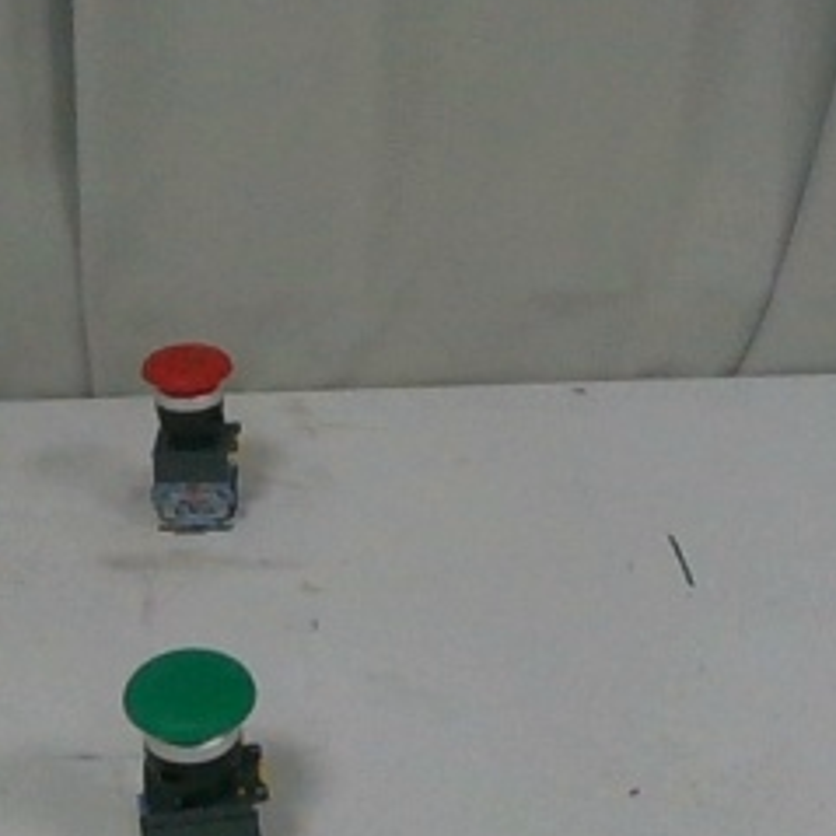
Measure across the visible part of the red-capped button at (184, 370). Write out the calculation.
True size ≈ 3.7 cm
Endpoints: (141, 370), (229, 370)
Apparent size = 229 − 141 = 88 px
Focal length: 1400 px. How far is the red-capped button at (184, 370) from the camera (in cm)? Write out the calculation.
Distance from the camera = focal length × true size / apparent size = 1400 × 3.7 / 88 = 58.9 cm
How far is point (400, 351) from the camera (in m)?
0.716
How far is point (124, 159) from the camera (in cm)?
63.9
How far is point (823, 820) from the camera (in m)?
0.459
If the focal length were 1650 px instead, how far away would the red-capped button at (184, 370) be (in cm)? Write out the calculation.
Distance from the camera = focal length × true size / apparent size = 1650 × 3.7 / 88 = 69.4 cm
